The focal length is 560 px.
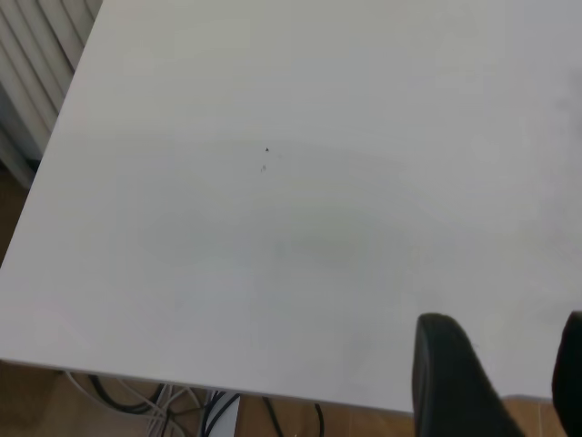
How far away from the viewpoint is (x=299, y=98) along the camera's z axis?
585mm

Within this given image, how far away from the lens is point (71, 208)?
52.6 centimetres

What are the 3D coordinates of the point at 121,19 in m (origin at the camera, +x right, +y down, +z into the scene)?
(-0.199, -0.233, 0.637)

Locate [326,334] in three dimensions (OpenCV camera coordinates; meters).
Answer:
(0.024, 0.092, 0.468)

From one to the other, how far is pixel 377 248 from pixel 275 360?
135 millimetres

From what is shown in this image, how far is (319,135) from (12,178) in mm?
1457

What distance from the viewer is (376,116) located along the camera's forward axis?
22.58 inches

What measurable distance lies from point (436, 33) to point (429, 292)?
31.0 cm

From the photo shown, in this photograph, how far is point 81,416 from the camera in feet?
4.658

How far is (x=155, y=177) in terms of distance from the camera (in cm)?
54.1

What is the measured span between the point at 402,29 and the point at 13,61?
0.827m

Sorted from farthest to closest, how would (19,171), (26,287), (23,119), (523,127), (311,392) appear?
(19,171) > (23,119) > (523,127) > (26,287) > (311,392)

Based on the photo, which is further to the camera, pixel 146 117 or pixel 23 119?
pixel 23 119

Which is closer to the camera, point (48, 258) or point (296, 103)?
point (48, 258)

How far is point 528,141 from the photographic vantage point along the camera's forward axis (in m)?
0.559

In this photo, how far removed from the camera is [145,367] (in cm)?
45.8

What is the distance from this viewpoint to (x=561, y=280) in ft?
1.607

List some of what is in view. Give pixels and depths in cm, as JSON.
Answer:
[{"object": "ribbed white panel", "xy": [37, 82], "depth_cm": 116.7}]
